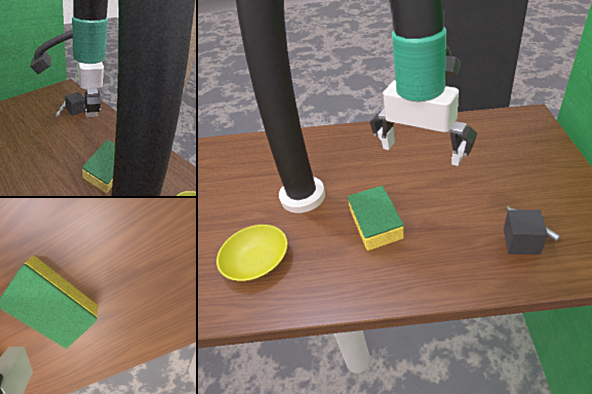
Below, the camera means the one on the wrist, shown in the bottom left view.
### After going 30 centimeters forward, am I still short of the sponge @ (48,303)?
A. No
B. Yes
A

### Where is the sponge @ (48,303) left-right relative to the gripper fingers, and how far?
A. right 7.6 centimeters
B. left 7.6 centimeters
B

